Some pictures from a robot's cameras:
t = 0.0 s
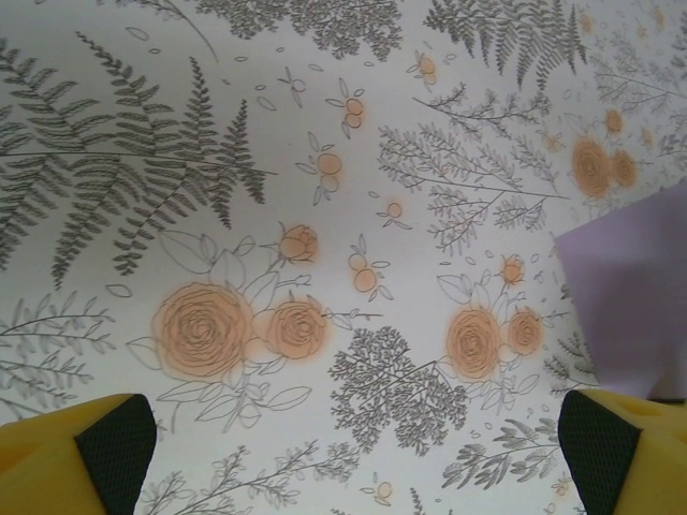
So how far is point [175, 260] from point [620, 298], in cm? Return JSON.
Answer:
{"answer_cm": 27.5}
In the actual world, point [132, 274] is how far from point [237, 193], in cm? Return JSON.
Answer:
{"answer_cm": 5.5}
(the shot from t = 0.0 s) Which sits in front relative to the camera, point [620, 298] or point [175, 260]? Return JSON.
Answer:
{"answer": "point [175, 260]"}
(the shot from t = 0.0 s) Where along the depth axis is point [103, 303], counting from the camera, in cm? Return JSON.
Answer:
{"answer_cm": 16.0}
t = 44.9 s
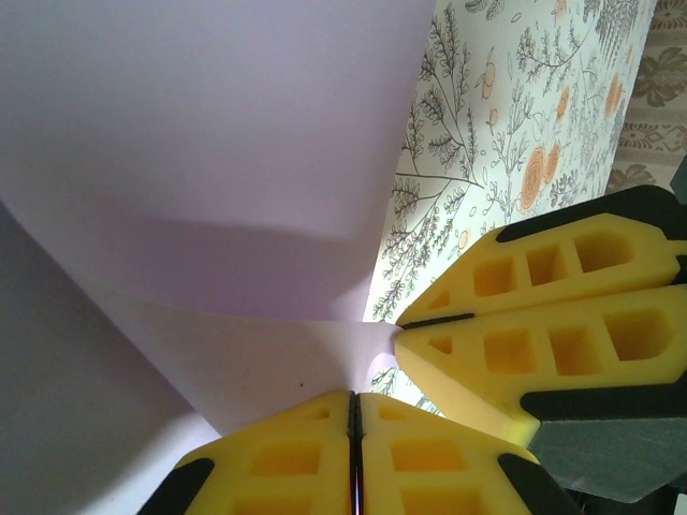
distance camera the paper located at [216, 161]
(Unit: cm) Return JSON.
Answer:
{"answer_cm": 7.9}
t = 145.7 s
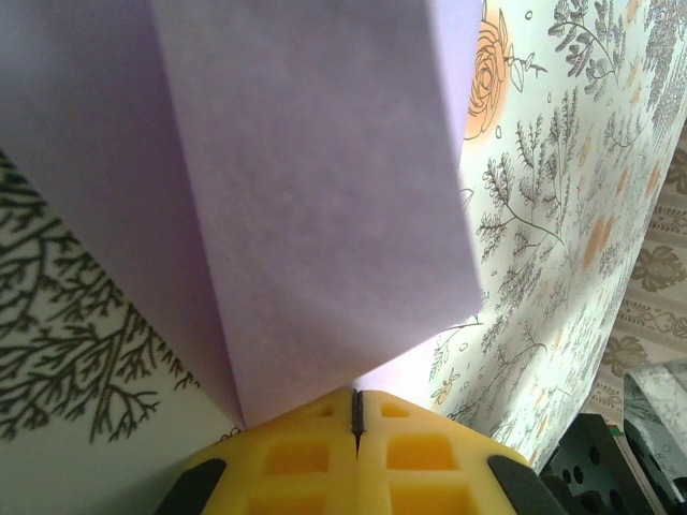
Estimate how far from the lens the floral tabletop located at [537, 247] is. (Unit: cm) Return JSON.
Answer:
{"answer_cm": 17.7}
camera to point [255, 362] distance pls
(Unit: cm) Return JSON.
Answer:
{"answer_cm": 7.3}
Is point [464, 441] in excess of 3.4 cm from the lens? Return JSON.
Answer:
{"answer": true}
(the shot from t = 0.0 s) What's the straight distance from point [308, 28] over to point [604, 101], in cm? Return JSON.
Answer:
{"answer_cm": 24.9}
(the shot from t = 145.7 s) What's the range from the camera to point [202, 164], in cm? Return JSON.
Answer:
{"answer_cm": 5.5}
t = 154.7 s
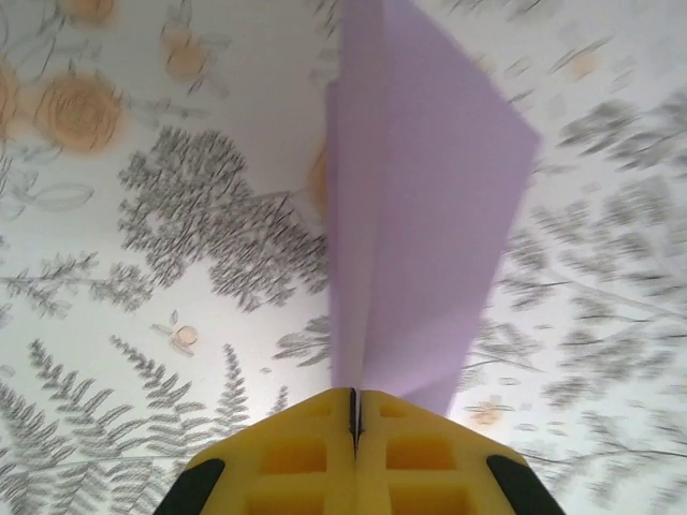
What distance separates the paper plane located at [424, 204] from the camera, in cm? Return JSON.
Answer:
{"answer_cm": 16.8}
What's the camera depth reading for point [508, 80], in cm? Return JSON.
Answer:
{"answer_cm": 16.2}
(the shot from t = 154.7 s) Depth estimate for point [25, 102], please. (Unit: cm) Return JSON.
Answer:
{"answer_cm": 14.8}
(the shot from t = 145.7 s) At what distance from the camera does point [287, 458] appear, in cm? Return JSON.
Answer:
{"answer_cm": 7.1}
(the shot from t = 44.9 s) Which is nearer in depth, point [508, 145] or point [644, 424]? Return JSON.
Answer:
{"answer": "point [644, 424]"}
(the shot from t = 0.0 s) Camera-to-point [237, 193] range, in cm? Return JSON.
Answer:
{"answer_cm": 18.8}
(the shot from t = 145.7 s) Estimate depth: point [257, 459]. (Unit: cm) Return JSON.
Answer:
{"answer_cm": 6.4}
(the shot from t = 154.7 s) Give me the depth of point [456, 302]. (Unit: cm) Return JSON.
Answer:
{"answer_cm": 17.3}
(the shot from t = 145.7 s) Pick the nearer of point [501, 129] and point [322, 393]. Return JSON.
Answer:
{"answer": "point [322, 393]"}
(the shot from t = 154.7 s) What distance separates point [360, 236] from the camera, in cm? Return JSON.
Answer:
{"answer_cm": 16.7}
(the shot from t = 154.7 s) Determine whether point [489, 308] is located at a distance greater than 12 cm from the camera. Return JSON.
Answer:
{"answer": true}
